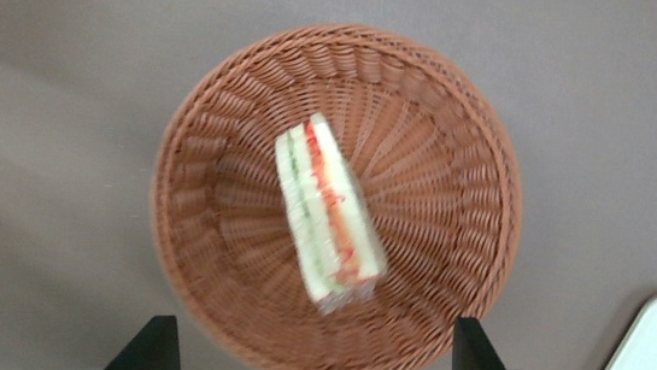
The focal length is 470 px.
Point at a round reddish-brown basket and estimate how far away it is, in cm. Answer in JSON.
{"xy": [212, 193], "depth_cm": 40.8}
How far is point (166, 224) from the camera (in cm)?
37.3
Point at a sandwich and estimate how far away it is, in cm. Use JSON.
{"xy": [324, 212], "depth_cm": 32.2}
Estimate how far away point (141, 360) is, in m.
0.121
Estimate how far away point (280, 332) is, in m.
0.408
